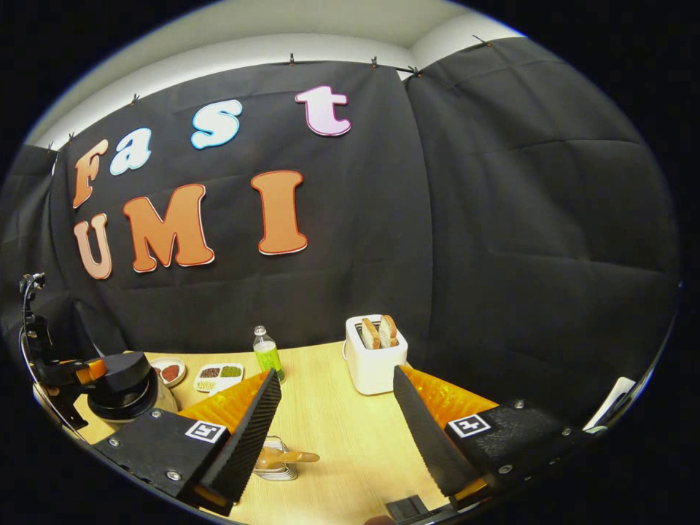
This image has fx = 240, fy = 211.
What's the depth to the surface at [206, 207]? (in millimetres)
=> Close to 672 mm.
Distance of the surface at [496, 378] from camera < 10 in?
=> No.
